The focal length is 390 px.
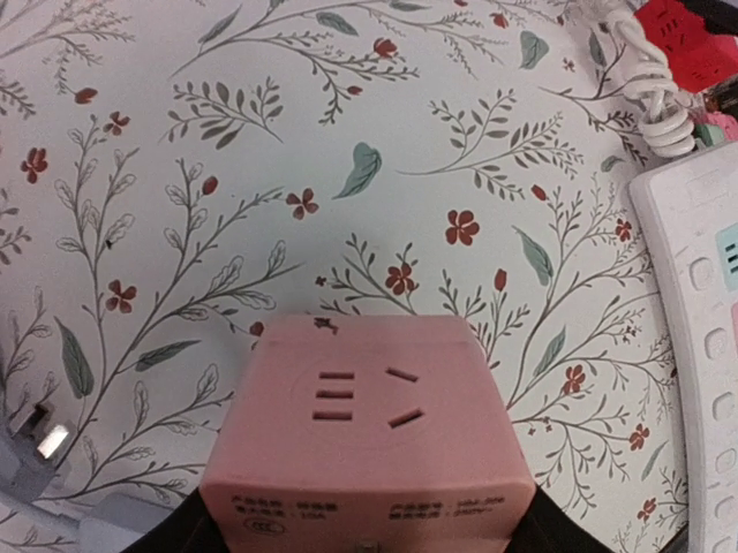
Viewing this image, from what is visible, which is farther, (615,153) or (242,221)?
(615,153)

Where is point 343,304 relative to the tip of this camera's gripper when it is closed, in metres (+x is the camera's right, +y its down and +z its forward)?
(-0.009, -0.039, 0.061)

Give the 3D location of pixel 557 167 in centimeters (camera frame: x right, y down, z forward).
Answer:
(9.8, -5.3, 18.1)

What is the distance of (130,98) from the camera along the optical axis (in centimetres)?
14.2

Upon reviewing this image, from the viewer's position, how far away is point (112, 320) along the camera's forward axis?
0.442ft

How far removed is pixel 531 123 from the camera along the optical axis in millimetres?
180

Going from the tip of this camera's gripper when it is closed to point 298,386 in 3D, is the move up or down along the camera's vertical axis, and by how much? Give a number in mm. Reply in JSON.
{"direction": "up", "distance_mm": 28}

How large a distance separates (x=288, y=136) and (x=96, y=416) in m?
0.143

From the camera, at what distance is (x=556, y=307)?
173 mm

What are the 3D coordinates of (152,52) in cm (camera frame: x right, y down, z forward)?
(-9.9, -10.2, 14.6)

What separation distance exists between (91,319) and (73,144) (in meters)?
0.078

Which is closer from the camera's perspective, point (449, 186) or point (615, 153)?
point (449, 186)

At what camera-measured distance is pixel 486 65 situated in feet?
0.584

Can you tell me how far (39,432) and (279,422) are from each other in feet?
0.473

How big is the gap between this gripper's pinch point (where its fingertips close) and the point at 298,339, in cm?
4.0

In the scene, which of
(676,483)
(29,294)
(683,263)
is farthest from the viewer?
(676,483)

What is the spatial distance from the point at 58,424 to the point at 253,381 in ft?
0.407

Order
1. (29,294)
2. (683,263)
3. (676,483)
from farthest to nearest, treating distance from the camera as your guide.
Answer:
(676,483)
(683,263)
(29,294)

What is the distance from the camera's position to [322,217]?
6.10 inches

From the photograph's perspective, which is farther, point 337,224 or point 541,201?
point 541,201

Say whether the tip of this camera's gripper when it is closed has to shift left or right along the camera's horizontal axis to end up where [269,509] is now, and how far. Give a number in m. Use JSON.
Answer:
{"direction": "left", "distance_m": 0.017}

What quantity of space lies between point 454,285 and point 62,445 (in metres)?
0.187

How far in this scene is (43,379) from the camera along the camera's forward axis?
125 millimetres

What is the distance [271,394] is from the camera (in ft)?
0.252

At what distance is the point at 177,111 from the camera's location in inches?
5.77

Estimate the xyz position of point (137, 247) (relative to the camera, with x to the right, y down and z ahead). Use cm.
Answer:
(-9.1, -1.0, 13.9)
